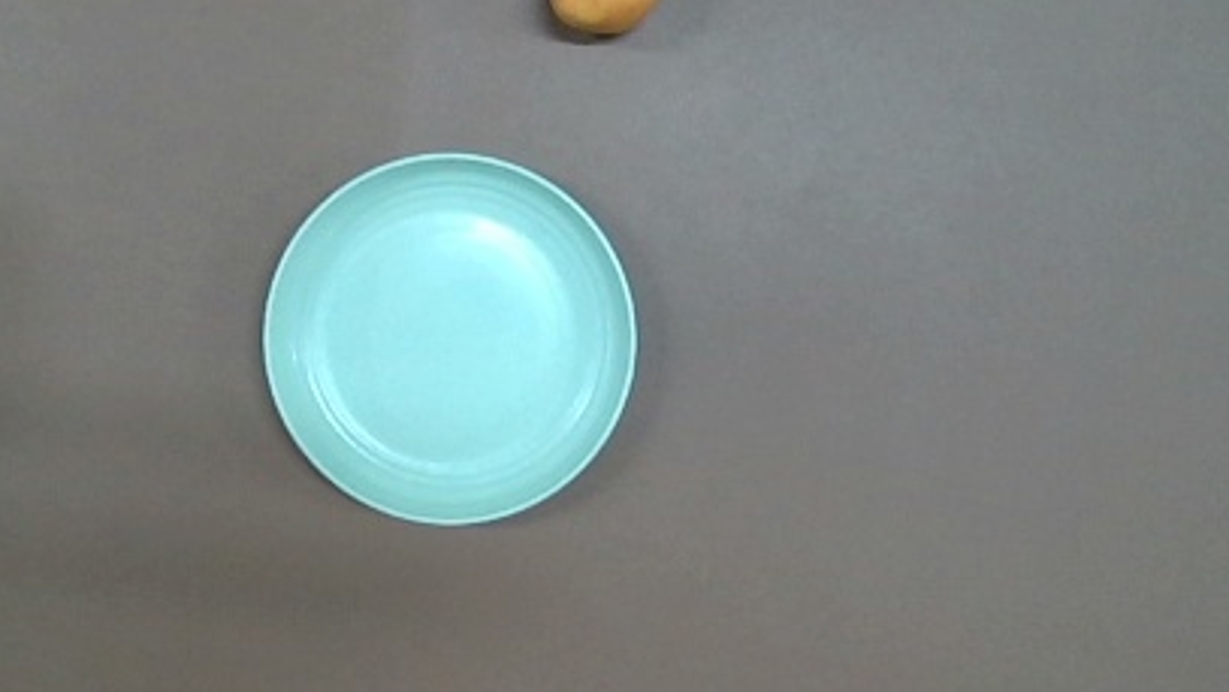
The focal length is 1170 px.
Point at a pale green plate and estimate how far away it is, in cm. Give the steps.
Pixel: (451, 312)
Opposite edges: (367, 173), (532, 503)
Size in the image = sqrt((532 - 367)**2 + (503 - 173)**2) = 369 px
Physical size ~ 19.7 cm
Depth = focal length * physical size / size in the image = 1170 * 19.7 / 369 = 62.5 cm
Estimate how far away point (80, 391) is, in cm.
64.8
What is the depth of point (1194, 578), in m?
0.649
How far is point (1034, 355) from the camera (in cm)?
64.0
